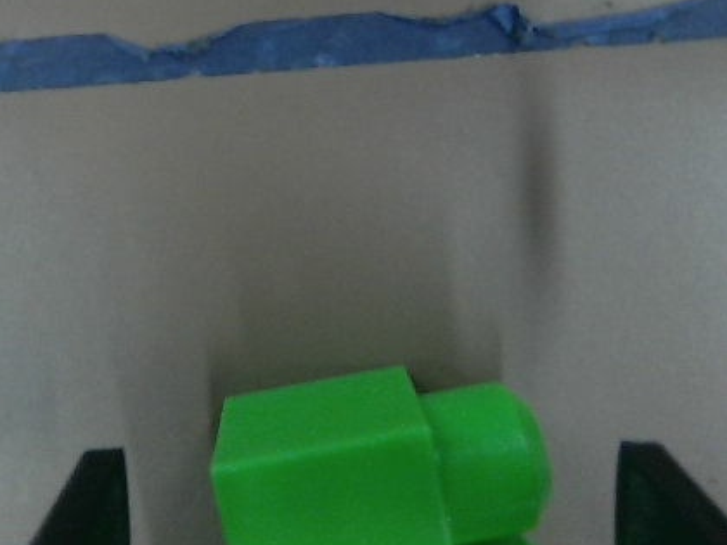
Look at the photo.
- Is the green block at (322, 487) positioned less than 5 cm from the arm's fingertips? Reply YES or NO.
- YES
